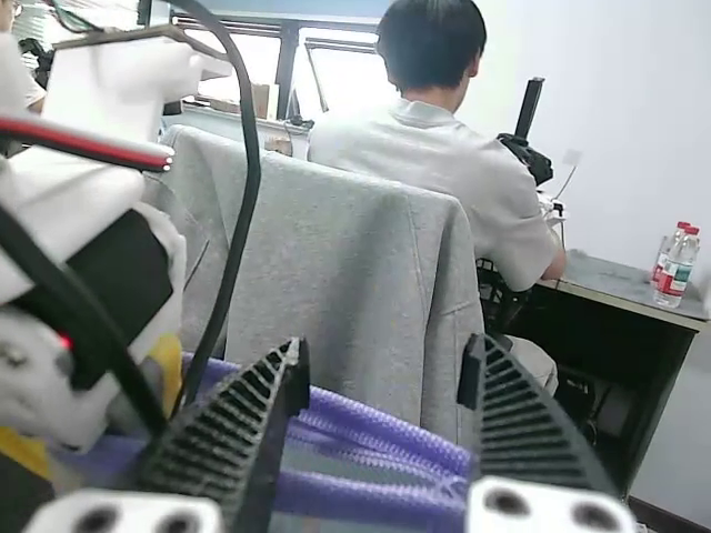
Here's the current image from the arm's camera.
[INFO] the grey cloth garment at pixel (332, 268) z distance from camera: 56.6 centimeters
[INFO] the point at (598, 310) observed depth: 144.4 centimeters
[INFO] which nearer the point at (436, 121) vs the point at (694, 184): the point at (436, 121)
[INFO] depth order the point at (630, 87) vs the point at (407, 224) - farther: the point at (630, 87)
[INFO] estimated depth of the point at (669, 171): 141.3 centimeters
